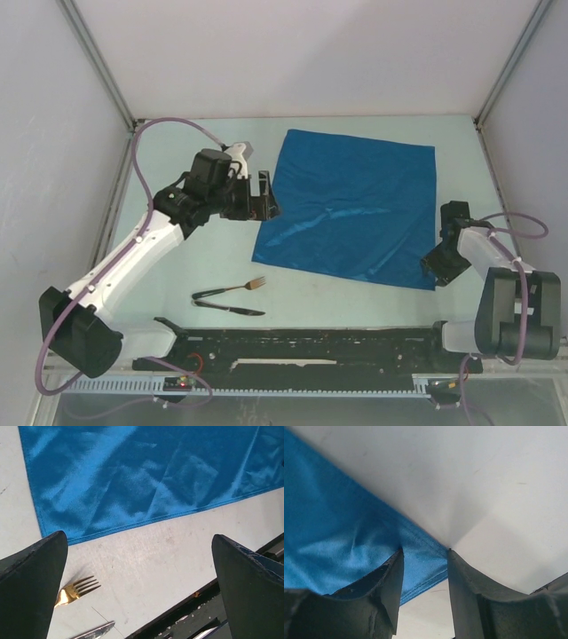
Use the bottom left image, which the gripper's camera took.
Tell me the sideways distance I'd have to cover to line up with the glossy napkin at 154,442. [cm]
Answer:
Should be 2.3 cm right.
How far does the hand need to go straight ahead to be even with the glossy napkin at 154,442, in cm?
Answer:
Roughly 22.6 cm ahead of the tips.
